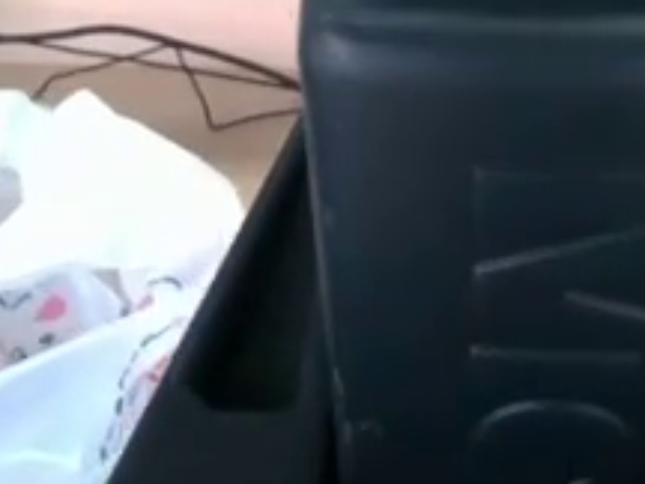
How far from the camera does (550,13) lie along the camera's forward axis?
5.2 centimetres

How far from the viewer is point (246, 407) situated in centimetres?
8.6

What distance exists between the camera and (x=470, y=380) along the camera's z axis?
0.07m

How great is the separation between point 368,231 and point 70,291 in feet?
1.13

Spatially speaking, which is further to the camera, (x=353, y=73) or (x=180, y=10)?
(x=180, y=10)

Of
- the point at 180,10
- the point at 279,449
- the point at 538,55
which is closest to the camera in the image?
the point at 538,55

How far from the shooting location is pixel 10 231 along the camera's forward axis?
1.281 feet

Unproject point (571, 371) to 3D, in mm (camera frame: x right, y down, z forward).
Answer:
(17, 9, 66)

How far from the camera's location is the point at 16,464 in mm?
324

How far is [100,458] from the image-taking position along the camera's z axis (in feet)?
1.11

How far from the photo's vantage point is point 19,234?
390 millimetres

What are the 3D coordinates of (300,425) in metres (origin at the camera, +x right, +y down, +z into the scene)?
(-0.001, 0.015, 0.080)

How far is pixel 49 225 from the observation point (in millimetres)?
389

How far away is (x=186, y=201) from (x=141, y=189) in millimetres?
19

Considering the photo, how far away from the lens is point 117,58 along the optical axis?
2.294 ft

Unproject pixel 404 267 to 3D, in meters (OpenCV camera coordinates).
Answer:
(0.005, 0.002, 0.062)

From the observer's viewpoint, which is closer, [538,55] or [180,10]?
[538,55]

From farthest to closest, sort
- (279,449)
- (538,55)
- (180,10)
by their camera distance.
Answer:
(180,10), (279,449), (538,55)

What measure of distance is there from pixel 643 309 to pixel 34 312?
14.44 inches

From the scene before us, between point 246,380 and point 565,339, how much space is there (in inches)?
1.32

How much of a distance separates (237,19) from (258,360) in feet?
2.00

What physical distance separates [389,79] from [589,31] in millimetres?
11
